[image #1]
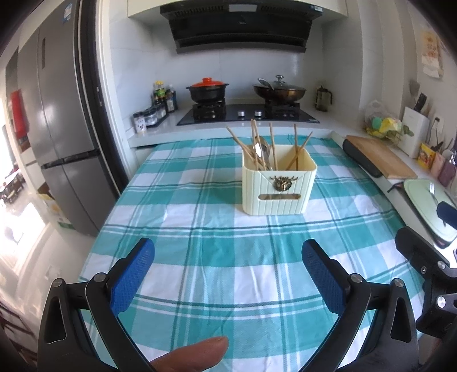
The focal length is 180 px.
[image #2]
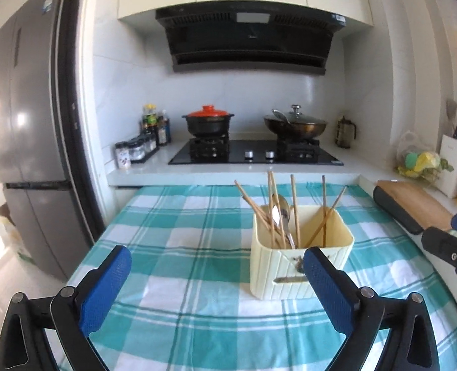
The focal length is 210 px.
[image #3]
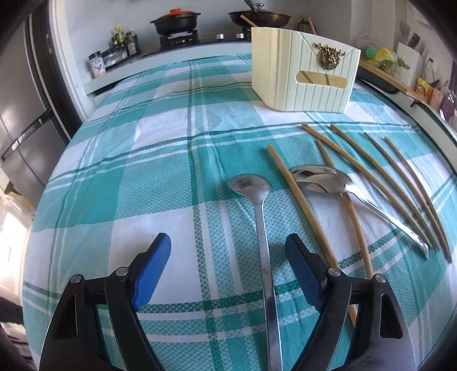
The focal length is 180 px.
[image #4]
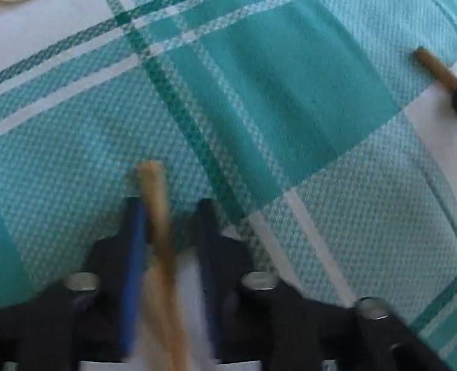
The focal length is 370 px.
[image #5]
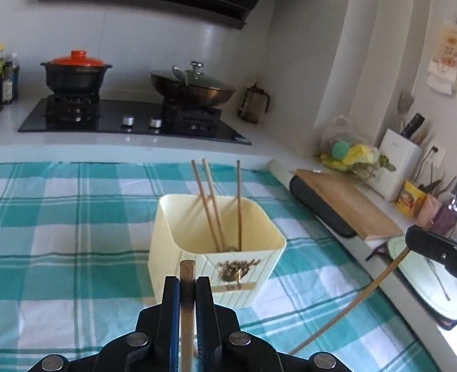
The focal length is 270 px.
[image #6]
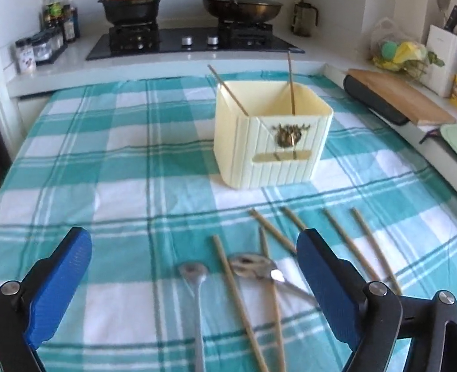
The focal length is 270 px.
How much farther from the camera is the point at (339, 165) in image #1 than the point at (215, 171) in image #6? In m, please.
0.118 meters
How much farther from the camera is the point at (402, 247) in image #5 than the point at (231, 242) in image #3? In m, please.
0.471 meters
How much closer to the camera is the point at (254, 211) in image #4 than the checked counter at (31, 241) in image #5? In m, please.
0.234 meters
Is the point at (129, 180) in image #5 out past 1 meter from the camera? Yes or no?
No
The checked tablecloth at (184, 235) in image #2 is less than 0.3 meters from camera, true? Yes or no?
No
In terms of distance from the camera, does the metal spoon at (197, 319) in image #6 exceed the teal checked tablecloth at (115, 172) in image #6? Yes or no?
No
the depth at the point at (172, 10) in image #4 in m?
0.146 meters
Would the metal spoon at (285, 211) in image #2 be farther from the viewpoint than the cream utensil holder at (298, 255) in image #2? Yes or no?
Yes
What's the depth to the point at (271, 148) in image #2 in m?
1.012 meters
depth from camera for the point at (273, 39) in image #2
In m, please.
0.862 meters
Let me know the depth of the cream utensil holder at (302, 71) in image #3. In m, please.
0.182 meters
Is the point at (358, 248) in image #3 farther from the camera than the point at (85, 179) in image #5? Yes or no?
No
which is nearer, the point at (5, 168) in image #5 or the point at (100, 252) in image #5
The point at (100, 252) in image #5
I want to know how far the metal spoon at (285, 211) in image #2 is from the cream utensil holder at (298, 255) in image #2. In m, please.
0.109 meters
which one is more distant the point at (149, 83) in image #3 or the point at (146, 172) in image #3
The point at (149, 83) in image #3
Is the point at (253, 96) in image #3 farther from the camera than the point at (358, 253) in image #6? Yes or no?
No
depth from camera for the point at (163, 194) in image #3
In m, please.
0.151 meters
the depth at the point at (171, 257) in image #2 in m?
0.418 meters
